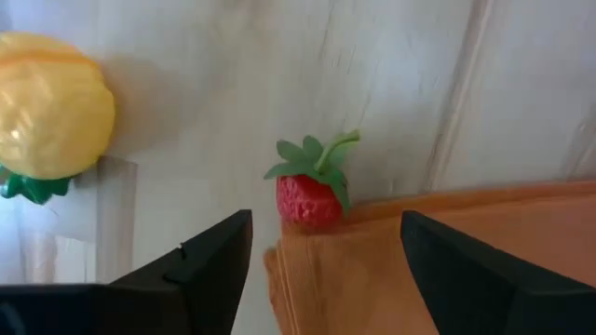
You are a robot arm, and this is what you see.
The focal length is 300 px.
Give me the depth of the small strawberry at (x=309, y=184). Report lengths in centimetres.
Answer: around 12.2 cm
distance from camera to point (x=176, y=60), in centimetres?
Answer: around 14.1 cm
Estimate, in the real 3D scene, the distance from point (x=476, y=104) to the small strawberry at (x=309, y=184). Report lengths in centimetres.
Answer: around 8.3 cm
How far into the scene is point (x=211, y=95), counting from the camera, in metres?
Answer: around 0.143 m
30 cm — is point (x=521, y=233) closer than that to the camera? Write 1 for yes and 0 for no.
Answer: 1
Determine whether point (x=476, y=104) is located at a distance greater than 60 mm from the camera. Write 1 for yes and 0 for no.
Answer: 1
